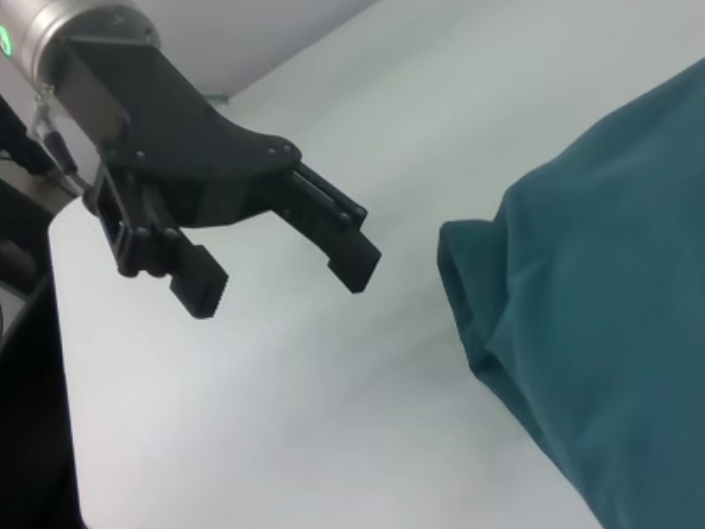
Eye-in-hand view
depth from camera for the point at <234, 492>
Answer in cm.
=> 44.9 centimetres
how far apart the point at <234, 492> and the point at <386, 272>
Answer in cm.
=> 13.6 centimetres
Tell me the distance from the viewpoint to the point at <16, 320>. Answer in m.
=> 0.737 metres
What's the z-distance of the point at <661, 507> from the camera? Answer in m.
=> 0.280 metres
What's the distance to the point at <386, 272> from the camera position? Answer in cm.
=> 51.9 centimetres
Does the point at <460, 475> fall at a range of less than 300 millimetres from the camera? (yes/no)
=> No
